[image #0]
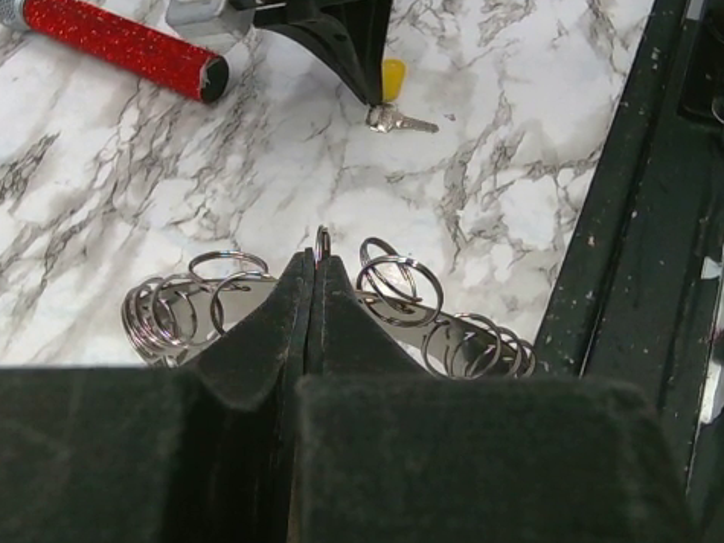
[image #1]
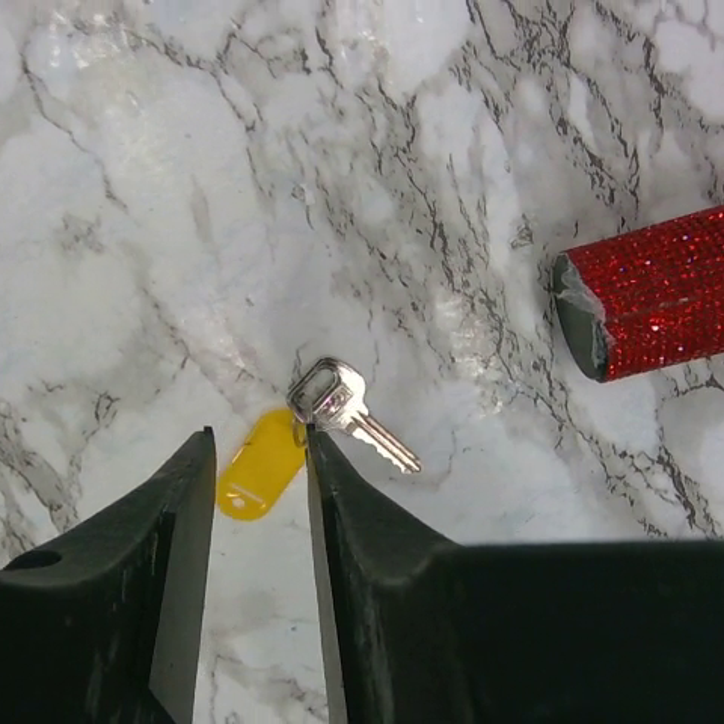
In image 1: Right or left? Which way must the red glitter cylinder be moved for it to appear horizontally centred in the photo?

left

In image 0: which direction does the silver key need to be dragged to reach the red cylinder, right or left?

left

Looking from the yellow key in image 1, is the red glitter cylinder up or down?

up

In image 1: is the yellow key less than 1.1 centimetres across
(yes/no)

no

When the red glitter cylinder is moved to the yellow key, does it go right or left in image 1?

left

